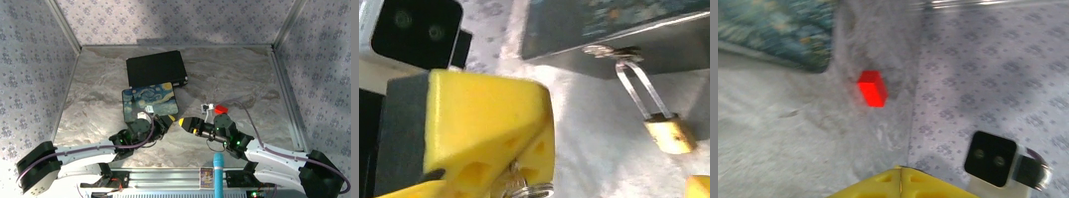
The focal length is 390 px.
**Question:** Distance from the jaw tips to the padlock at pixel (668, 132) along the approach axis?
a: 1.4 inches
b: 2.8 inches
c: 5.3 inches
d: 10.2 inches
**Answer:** c

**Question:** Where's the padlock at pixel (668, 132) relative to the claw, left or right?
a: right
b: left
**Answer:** a

